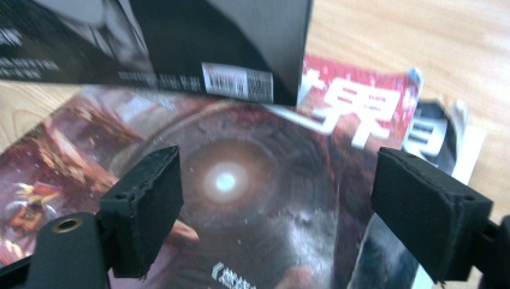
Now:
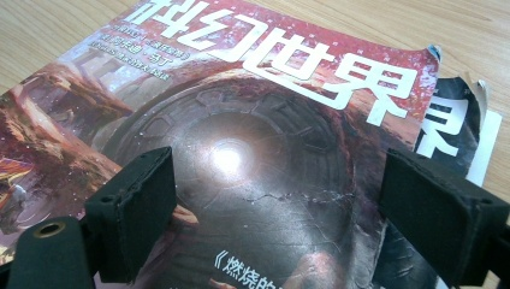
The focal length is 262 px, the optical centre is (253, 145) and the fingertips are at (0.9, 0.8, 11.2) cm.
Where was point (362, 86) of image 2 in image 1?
[349, 110]
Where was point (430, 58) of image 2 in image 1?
[411, 81]
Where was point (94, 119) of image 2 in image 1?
[111, 147]
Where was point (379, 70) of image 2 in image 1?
[365, 94]
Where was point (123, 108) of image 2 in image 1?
[135, 136]
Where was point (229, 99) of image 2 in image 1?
[227, 126]
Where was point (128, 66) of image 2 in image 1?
[139, 97]
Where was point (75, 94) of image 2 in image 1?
[94, 124]
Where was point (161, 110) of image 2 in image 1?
[168, 137]
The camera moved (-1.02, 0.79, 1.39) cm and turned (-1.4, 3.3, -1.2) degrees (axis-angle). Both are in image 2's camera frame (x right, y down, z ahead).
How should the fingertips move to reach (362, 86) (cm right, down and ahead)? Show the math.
Same point in image 1: (349, 110)
Lens distortion: small
With the camera's turn undone = (349, 110) rotated by (1.4, -3.3, 1.2) degrees = (333, 106)
Parallax in x = 333 − 362 = -29 px
Pixels from centre = 333 − 253 = 80 px
Depth = (focal length × move right − pixels from centre × move ahead) / parallax = (262 × (-1.02) − 80 × 1.39) / (-29) = (-267.24 − 111.2) / (-29) = -378.44 / (-29) = 13.0 cm
Right of the camera = (x − centre x) × depth / focal length = (362 − 253) × 13.0 / 262 = 5.4 cm
Down from the camera = (y − centre y) × depth / focal length = (86 − 145) × 13.0 / 262 = -2.9 cm
From the fingertips = (right, down, depth) − fingertips = (5.4, -2.9, 13.0) − (0.9, 0.8, 11.2) = (4.5, -3.7, 1.8) cm
Would the fingertips close on that exact spot? no
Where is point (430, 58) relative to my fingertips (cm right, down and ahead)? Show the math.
Same point in image 1: (411, 81)
Lens distortion: small
With the camera's turn undone = (411, 81) rotated by (1.4, -3.3, 1.2) degrees = (393, 79)
Parallax in x = 393 − 430 = -37 px
Pixels from centre = 393 − 253 = 140 px
Depth = (focal length × move right − pixels from centre × move ahead) / parallax = (262 × (-1.02) − 140 × 1.39) / (-37) = (-267.24 − 194.6) / (-37) = -461.84 / (-37) = 12.5 cm
Right of the camera = (x − centre x) × depth / focal length = (430 − 253) × 12.5 / 262 = 8.4 cm
Down from the camera = (y − centre y) × depth / focal length = (58 − 145) × 12.5 / 262 = -4.2 cm
From the fingertips = (right, down, depth) − fingertips = (8.4, -4.2, 12.5) − (0.9, 0.8, 11.2) = (7.5, -5.0, 1.3) cm
Would the fingertips close on that exact spot? no
